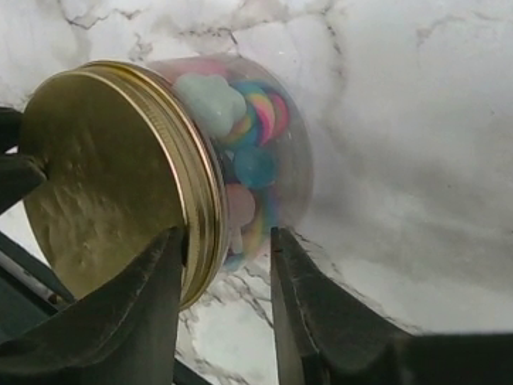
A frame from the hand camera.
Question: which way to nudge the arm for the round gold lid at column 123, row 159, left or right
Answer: Left

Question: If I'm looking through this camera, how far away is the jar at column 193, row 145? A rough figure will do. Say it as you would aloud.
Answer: One hundred fifty-two millimetres

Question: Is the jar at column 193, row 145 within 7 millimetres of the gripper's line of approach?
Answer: No

